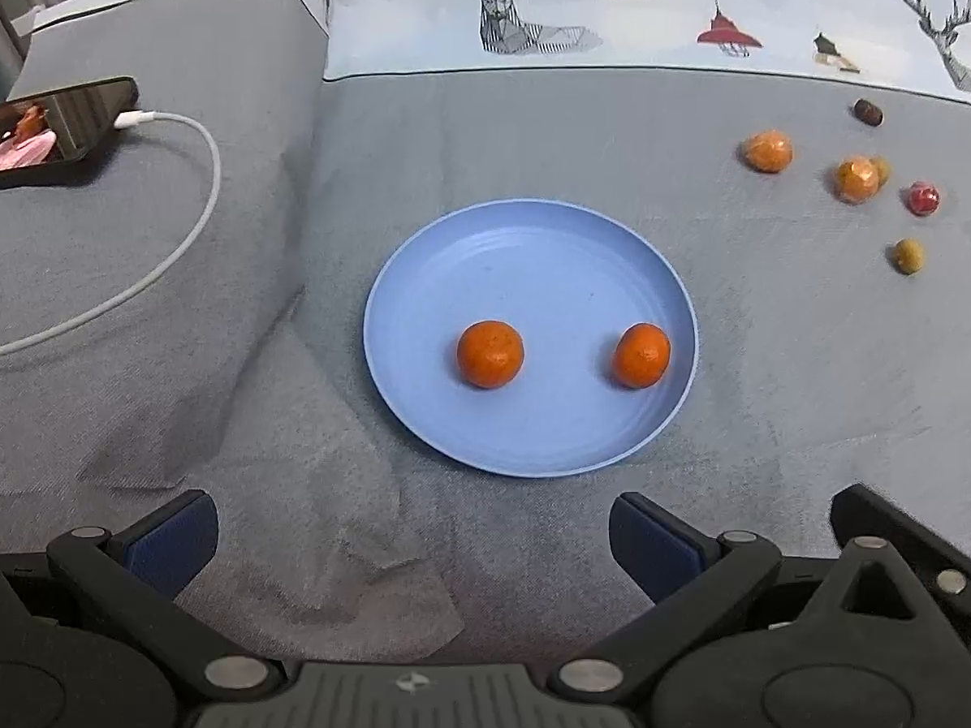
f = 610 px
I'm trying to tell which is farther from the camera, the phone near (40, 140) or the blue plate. The blue plate is farther.
